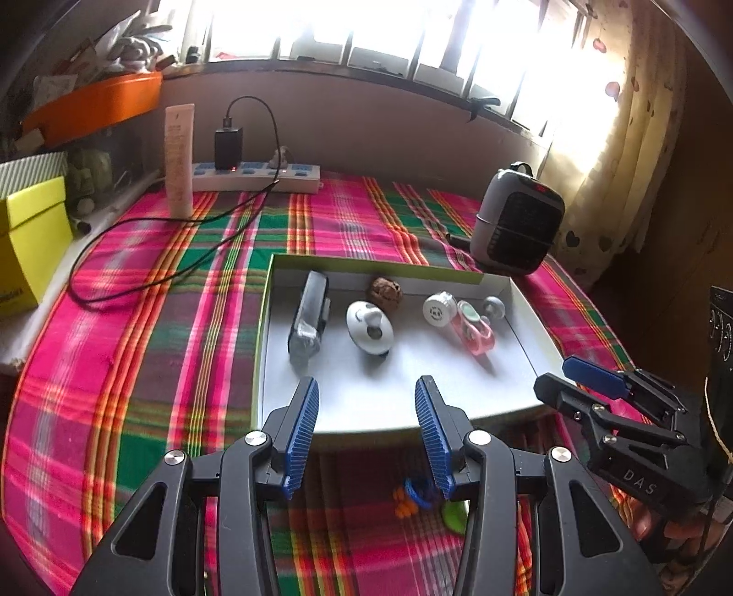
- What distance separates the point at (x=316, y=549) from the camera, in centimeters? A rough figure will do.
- around 11 cm
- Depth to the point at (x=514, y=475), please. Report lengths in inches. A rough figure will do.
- around 2 in
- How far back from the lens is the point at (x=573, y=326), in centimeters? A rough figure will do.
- around 31 cm
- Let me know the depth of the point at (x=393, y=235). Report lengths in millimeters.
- around 345 mm
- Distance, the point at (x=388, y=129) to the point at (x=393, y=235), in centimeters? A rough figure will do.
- around 31 cm
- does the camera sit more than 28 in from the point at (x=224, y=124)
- no
